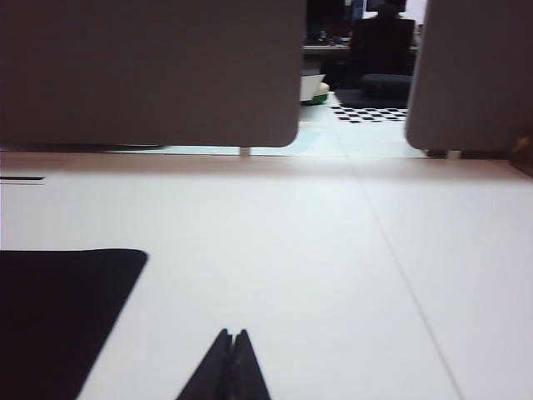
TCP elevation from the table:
17.2 cm
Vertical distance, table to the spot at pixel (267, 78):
14.9 cm
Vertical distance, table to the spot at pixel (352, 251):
0.0 cm
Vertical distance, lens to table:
24.7 cm
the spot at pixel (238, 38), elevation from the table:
21.2 cm
